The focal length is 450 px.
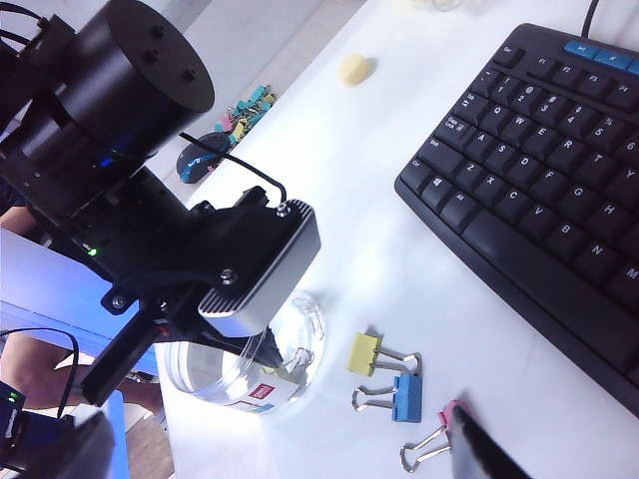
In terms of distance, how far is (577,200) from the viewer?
0.778ft

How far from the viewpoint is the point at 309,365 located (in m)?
0.335

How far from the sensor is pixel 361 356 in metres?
0.301

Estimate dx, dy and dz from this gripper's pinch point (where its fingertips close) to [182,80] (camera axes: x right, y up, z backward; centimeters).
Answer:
(-5.8, 11.1, -11.8)

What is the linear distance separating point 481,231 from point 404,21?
0.282m

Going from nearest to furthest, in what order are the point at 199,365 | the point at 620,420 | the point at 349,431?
the point at 620,420, the point at 349,431, the point at 199,365

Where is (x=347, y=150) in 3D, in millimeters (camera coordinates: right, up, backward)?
(21, 81, -421)

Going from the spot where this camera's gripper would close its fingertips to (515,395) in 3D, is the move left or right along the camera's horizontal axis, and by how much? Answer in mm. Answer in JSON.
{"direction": "right", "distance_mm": 108}

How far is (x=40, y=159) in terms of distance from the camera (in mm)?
217

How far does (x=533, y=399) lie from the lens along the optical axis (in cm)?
23.2

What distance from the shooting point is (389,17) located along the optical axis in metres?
0.475

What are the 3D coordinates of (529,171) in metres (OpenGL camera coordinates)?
(0.117, 0.038, -0.262)

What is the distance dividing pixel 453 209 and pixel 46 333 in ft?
2.564

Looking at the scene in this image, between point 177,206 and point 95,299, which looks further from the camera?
point 95,299

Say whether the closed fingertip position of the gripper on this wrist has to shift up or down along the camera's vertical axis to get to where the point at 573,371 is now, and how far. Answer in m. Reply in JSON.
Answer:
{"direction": "down", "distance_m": 0.029}

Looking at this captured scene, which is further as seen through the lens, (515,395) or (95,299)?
(95,299)

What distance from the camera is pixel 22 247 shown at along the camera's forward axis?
30.60 inches

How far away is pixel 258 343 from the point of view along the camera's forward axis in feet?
0.953

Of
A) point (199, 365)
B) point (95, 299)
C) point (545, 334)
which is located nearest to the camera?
point (545, 334)

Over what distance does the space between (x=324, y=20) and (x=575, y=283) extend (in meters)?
0.588

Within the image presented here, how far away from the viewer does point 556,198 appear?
246mm

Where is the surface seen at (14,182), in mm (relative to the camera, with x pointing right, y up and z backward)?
(-154, 28, -226)

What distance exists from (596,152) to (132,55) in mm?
230

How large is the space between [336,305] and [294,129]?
232mm

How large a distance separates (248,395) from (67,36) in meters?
0.229

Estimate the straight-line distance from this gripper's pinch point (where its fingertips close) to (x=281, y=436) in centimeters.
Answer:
24.9

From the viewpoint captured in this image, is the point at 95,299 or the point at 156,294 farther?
the point at 95,299
